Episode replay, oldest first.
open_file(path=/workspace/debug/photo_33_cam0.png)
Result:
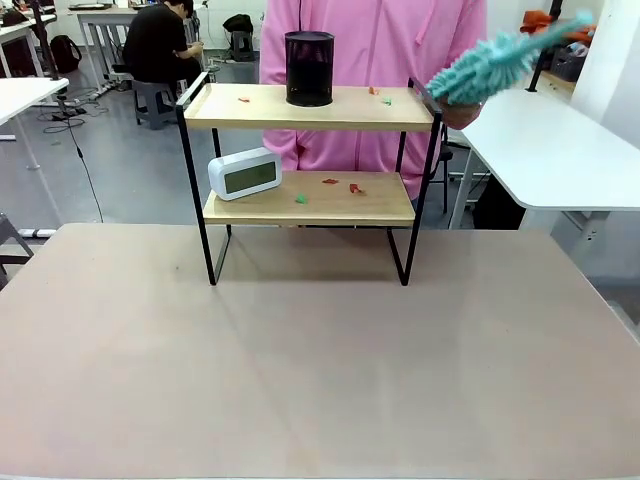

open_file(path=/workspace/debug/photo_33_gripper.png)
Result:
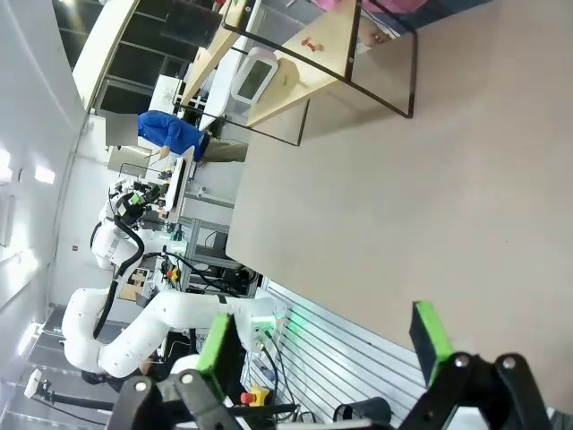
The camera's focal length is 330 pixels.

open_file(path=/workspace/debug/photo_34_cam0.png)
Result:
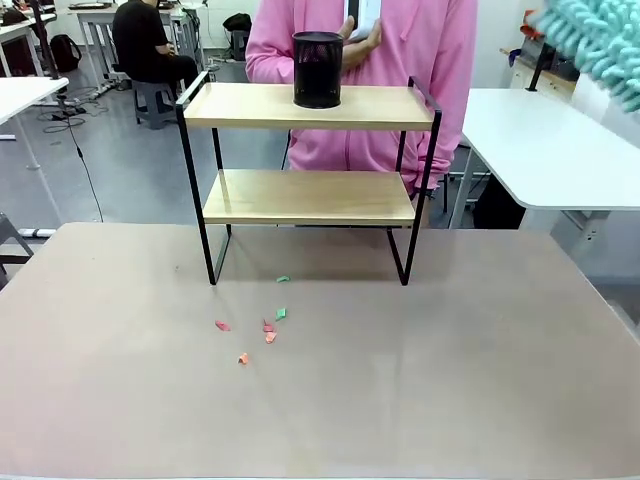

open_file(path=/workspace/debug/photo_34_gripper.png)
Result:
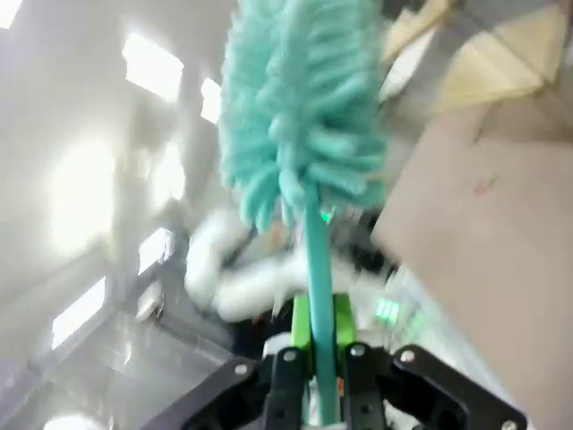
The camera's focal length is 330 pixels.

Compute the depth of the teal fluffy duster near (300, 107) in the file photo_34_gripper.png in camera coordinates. 0.12m
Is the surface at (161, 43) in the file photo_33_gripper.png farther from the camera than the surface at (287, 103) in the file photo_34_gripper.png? Yes
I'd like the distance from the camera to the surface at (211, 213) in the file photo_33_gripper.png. 3.26m
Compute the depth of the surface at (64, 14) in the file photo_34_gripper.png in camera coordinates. 1.23m
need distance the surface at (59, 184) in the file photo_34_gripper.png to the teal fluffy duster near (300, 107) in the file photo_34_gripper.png 2.47m
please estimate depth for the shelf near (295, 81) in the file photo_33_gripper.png 0.59m
